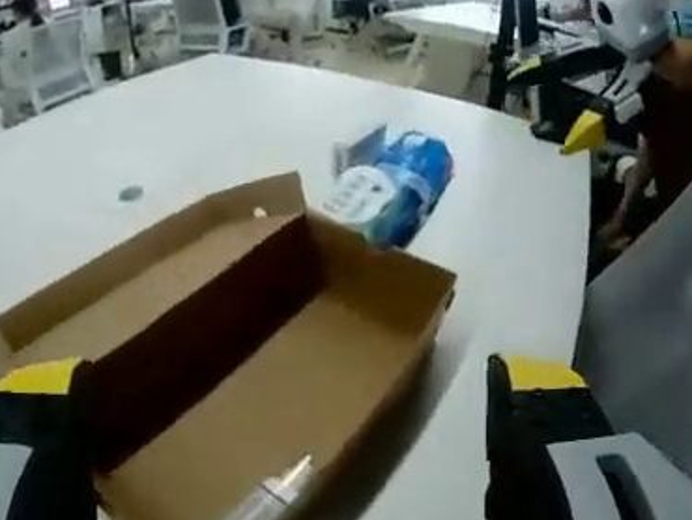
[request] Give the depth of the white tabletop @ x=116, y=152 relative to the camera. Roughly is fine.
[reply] about 604 mm
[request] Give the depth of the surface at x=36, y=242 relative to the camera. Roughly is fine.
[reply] about 417 mm
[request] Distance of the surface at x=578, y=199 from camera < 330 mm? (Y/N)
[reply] N
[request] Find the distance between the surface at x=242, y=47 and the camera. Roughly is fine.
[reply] about 2835 mm
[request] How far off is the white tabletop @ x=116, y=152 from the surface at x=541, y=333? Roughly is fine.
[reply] about 708 mm
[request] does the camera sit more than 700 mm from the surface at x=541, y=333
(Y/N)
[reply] N
